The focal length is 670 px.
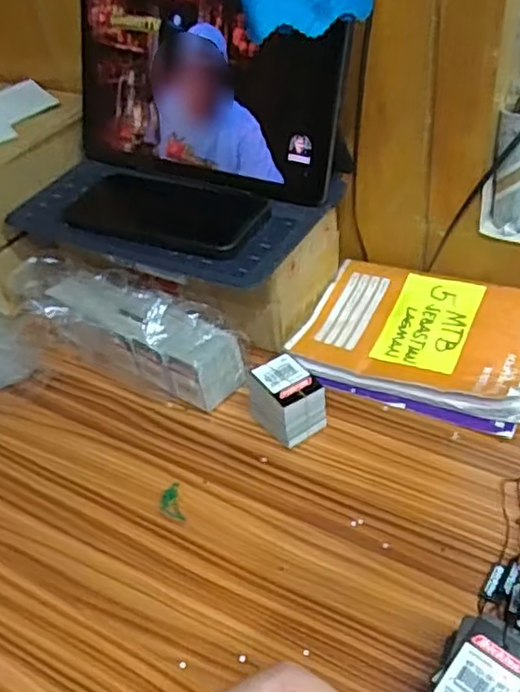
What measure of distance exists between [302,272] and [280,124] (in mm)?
123

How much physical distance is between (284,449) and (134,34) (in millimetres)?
390

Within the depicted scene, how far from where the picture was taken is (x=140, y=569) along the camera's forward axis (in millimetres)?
458

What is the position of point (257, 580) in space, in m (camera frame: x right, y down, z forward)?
(-0.002, 0.158, 0.443)

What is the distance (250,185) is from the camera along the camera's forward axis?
608mm

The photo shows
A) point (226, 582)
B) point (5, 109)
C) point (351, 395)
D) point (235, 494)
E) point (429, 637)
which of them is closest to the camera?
point (429, 637)

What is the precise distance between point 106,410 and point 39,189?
0.747 ft

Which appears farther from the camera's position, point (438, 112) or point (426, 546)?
point (438, 112)

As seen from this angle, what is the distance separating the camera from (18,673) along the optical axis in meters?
0.415

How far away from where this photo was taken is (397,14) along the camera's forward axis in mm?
518

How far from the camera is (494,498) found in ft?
1.523

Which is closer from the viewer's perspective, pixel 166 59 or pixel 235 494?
pixel 235 494

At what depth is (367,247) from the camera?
2.180ft

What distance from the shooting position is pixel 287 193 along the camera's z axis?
0.586 metres

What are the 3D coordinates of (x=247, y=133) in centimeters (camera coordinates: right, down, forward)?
(-1.0, -18.2, 59.0)

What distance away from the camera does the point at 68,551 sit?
0.473m

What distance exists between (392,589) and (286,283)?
0.863ft

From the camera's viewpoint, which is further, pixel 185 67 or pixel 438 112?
pixel 185 67

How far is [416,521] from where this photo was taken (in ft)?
1.514

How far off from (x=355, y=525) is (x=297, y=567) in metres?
0.052

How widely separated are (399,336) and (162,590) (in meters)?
0.292

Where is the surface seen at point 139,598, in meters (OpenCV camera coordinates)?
(-0.081, 0.170, 0.442)

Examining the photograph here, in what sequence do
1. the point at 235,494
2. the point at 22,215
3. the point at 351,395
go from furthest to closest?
the point at 22,215
the point at 351,395
the point at 235,494
